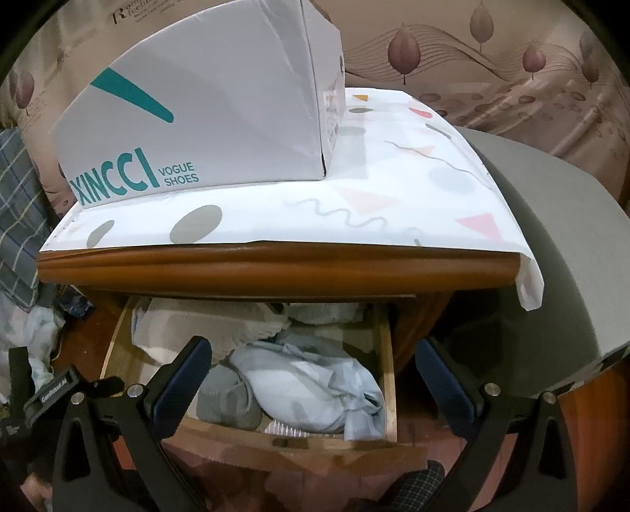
**Can you tell how far the spot at pixel [428, 319] is from the camera?
[A] 185 millimetres
[B] 97 millimetres**
[A] 185 millimetres

**I need the depth offset of the spot at pixel [366, 141] relative to the spot at pixel [137, 248], please.
[A] 236 millimetres
[B] 55 millimetres
[C] 114 millimetres**
[B] 55 millimetres

**Could you estimate how far the spot at pixel [208, 294] is from the camera?
[A] 191 millimetres
[B] 114 millimetres**
[B] 114 millimetres

**Depth estimate for the spot at pixel [507, 216], please.
[A] 97 millimetres
[B] 201 millimetres**
[A] 97 millimetres

**Checking: how far is the spot at pixel [197, 341] from my camera right now?
[A] 95 millimetres
[B] 160 millimetres
[C] 452 millimetres
[D] 269 millimetres**
[A] 95 millimetres

**Estimate, in the real 3D scene, the distance from the spot at pixel [366, 141] to the spot at pixel [428, 319].
[A] 90 millimetres
[B] 151 millimetres
[C] 54 millimetres**
[B] 151 millimetres

